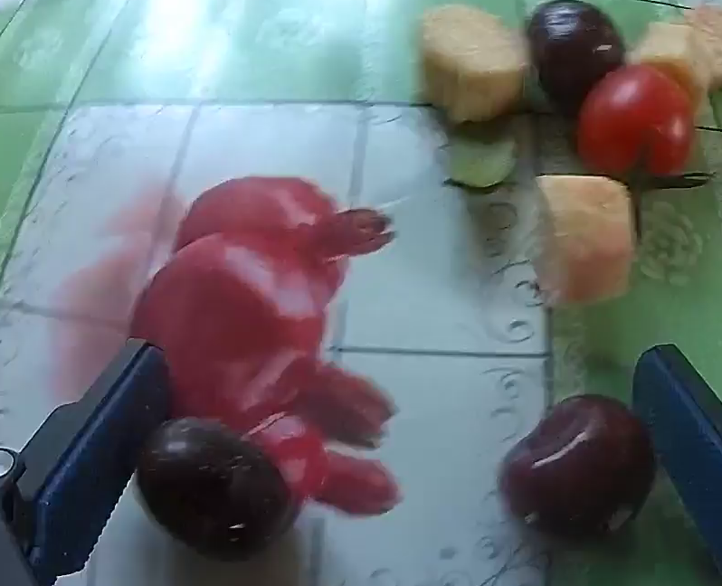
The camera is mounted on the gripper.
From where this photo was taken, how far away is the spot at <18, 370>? around 12.2 centimetres
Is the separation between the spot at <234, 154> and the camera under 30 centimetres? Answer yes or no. yes
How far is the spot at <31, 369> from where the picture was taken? around 12.2 centimetres
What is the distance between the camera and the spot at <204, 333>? around 12.4 centimetres
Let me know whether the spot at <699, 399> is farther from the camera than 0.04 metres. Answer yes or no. yes
